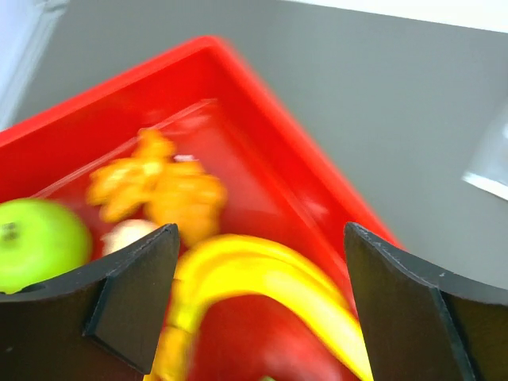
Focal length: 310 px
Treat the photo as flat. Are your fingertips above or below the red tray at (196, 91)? below
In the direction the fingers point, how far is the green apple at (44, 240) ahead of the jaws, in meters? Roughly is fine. 0.04
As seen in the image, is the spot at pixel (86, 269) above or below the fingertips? below
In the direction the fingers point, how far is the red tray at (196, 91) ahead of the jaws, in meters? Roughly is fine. 0.22
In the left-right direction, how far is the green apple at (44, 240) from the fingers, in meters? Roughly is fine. 0.16 to the left
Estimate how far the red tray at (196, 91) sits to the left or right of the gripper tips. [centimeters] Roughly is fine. 7 to the left
